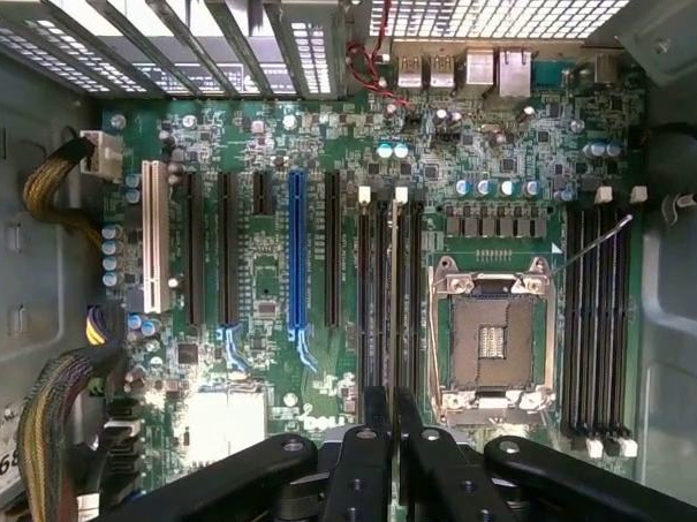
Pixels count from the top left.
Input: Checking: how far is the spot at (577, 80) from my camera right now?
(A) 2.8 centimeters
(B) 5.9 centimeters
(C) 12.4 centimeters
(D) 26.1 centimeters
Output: (D)
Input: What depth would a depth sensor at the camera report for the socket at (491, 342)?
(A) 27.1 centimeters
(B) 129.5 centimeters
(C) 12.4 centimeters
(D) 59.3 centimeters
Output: (A)
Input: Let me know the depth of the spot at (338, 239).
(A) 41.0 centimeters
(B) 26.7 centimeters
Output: (B)
